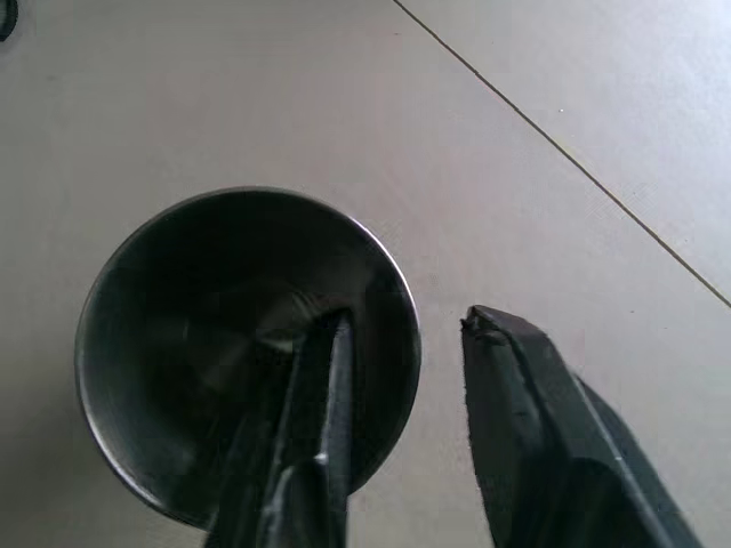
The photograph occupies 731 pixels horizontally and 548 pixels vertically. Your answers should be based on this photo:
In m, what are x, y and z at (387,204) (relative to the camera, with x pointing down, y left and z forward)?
(-0.028, -0.011, 0.183)

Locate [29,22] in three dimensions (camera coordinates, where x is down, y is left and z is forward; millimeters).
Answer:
(-101, 132, 177)

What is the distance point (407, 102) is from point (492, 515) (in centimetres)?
17.1

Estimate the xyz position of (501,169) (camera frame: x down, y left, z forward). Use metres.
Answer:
(-0.047, -0.062, 0.198)

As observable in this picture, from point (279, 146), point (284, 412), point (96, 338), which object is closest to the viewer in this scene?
point (284, 412)

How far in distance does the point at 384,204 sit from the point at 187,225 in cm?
10.1

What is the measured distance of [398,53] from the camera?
205mm

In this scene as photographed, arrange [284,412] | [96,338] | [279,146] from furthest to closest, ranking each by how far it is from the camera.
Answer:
[279,146]
[96,338]
[284,412]

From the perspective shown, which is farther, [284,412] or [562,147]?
[562,147]

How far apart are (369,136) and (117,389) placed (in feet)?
0.462

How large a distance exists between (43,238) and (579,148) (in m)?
0.225

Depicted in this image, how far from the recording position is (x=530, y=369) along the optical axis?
6.6 cm

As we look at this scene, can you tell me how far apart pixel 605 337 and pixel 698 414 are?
49 millimetres

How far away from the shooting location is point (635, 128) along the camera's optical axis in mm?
218

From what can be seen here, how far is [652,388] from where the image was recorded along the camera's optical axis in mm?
183

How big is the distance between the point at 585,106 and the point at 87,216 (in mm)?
223

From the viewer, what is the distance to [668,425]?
17.9 cm

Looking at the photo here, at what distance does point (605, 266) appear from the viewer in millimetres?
195

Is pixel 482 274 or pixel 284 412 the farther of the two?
pixel 482 274

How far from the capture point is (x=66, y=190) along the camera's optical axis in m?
0.163

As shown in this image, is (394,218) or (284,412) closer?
(284,412)

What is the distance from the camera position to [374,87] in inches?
7.77

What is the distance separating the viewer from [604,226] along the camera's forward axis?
20.0 centimetres
